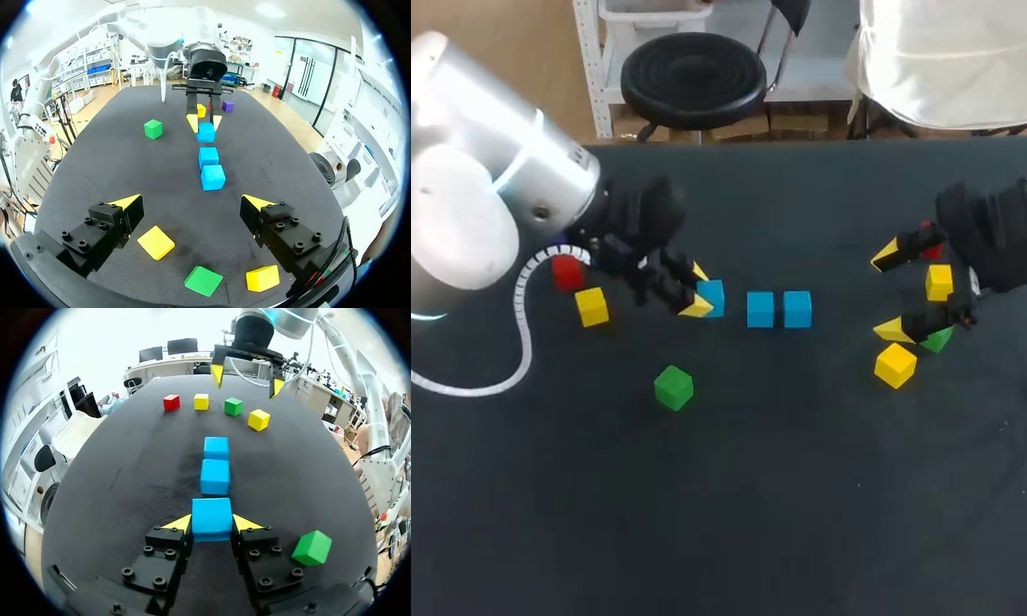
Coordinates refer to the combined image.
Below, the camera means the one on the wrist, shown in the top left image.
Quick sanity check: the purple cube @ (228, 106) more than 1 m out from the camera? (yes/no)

no

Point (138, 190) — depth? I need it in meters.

From the viewpoint of this photo, point (138, 190) is 0.20 m away.

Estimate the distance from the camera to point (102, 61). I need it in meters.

The picture puts point (102, 61) at a depth of 2.91 m.

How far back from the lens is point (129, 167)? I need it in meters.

From where the picture was taken, point (129, 167) is about 0.23 m away.

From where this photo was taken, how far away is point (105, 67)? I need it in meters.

In camera coordinates, point (105, 67) has a depth of 2.95 m.

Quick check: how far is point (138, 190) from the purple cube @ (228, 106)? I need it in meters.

As the crow flies, point (138, 190) to the purple cube @ (228, 106) is 0.37 m.

